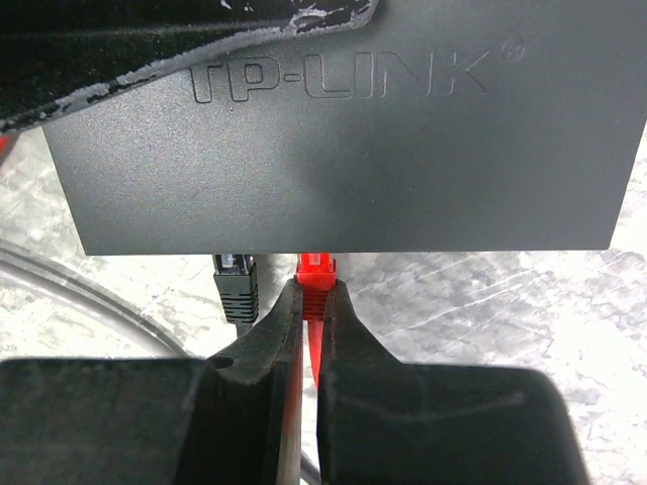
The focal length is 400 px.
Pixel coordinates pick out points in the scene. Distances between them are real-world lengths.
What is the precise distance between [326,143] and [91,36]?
5.6 cm

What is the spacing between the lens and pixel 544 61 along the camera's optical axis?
9.5 cm

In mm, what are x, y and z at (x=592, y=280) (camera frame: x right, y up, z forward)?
(97, -15, 147)

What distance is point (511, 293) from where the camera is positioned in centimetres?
15.1

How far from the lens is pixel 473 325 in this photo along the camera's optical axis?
158 millimetres

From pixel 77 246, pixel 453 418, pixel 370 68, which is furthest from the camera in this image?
pixel 77 246

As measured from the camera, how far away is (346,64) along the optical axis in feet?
0.314

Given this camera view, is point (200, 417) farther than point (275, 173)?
No

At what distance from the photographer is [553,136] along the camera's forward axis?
10.2 centimetres

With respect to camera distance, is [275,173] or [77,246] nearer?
[275,173]

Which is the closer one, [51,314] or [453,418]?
[453,418]

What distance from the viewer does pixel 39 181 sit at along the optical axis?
14.1cm

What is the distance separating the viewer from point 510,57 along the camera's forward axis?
0.094m

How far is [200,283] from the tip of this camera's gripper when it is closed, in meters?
0.046

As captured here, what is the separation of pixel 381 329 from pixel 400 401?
0.132 metres

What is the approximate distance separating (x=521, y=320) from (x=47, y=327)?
0.651 feet

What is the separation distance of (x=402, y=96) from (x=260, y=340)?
6.8cm

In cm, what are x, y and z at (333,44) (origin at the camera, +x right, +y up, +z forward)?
(0.0, 4.6, 9.4)

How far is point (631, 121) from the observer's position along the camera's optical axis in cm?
10.0

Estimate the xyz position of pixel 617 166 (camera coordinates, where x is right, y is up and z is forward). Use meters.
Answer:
(0.077, 0.020, 0.105)

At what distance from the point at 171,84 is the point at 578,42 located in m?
0.098

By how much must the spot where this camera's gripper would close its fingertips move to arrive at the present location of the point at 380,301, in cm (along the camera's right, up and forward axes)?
(2.5, -0.5, 0.6)

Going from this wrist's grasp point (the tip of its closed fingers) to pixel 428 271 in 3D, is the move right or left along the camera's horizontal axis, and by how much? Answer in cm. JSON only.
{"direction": "right", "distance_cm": 4.2}

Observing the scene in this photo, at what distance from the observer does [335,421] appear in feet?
0.103

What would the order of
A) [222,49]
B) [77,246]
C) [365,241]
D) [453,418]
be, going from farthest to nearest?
[77,246] > [365,241] > [222,49] > [453,418]

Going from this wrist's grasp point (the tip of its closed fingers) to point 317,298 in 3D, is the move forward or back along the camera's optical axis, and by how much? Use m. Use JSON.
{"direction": "back", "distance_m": 0.020}
